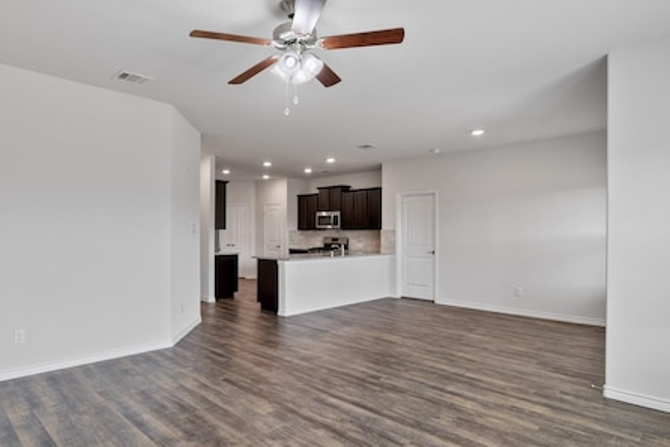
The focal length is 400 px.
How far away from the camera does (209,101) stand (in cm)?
430

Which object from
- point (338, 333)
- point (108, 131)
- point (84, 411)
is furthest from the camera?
point (338, 333)

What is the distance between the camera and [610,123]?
11.3 feet

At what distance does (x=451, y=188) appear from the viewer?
752 cm

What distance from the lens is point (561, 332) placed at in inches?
223

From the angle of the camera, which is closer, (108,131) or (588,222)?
(108,131)

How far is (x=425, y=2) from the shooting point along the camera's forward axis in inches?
103

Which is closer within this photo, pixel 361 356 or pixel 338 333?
pixel 361 356

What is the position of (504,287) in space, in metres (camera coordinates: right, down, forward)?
(2.72, 1.07, 6.93)

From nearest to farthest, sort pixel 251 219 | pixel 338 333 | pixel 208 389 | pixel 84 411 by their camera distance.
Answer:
pixel 84 411 < pixel 208 389 < pixel 338 333 < pixel 251 219

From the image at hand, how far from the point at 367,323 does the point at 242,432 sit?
11.7 feet

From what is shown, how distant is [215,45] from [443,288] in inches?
235

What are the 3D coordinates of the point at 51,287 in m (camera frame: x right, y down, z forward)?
(-2.64, 0.60, 3.47)

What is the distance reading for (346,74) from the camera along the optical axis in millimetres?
3699

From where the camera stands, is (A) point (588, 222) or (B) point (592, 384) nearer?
(B) point (592, 384)

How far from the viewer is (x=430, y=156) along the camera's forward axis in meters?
7.76

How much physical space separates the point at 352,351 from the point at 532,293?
3623 millimetres

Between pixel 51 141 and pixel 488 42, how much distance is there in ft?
12.6

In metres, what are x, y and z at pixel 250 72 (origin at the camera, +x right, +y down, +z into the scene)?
(-0.59, -1.02, 2.74)

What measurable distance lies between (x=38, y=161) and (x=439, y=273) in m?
6.42

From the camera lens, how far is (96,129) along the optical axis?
12.6 ft

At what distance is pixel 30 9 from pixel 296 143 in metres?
4.14

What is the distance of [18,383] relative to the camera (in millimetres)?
3119
